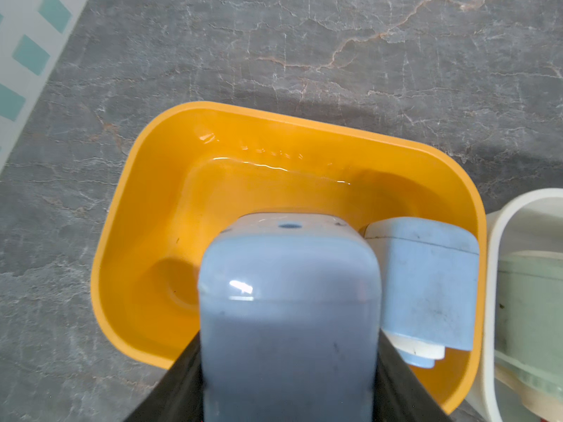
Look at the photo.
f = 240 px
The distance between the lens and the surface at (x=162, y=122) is 168mm.
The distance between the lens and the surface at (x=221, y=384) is 69mm.
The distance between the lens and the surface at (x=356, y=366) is 69mm.
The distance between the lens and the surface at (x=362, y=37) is 248mm.
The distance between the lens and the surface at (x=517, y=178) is 220mm.
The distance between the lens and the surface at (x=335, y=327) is 67mm.
